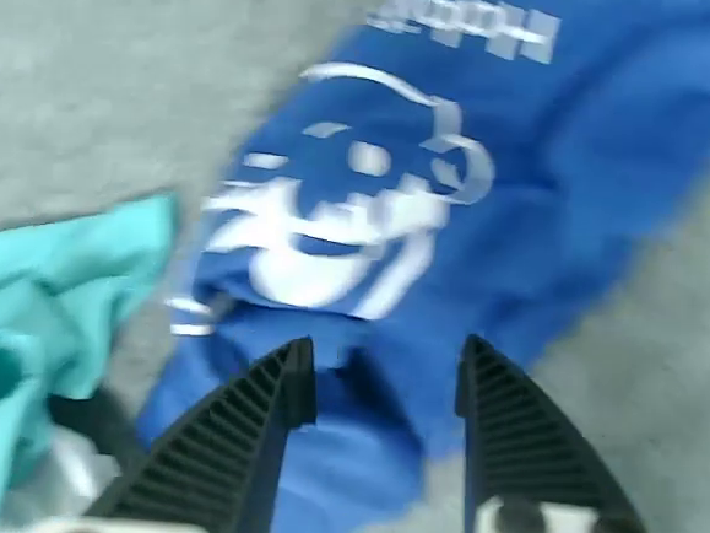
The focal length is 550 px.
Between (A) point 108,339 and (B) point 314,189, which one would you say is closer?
(B) point 314,189

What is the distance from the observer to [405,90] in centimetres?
23.0

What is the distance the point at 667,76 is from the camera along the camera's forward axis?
0.713 ft

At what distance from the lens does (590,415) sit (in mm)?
235

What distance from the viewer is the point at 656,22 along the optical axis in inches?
8.54

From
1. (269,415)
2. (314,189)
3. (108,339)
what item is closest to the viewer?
(269,415)

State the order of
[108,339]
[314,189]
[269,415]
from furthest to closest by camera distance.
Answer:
1. [108,339]
2. [314,189]
3. [269,415]

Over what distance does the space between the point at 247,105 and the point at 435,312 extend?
124mm

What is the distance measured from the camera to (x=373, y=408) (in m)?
0.233

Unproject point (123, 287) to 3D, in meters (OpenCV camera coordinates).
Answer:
(-0.105, 0.010, 0.250)

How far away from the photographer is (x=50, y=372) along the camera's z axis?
0.240m

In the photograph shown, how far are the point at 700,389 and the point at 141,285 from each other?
0.803ft

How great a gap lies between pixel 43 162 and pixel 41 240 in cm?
3.8

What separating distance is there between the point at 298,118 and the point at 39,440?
6.63 inches

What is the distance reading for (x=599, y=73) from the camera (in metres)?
0.221

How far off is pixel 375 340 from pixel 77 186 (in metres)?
0.162

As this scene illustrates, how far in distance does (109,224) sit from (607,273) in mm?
217

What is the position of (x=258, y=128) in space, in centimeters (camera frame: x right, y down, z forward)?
(-4.4, -6.2, 24.8)

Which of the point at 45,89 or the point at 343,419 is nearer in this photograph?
the point at 343,419

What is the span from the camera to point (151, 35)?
0.828 feet

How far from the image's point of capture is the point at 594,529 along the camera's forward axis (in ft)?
0.246

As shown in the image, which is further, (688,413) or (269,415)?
(688,413)

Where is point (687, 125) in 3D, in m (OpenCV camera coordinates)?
(0.129, -0.054, 0.217)
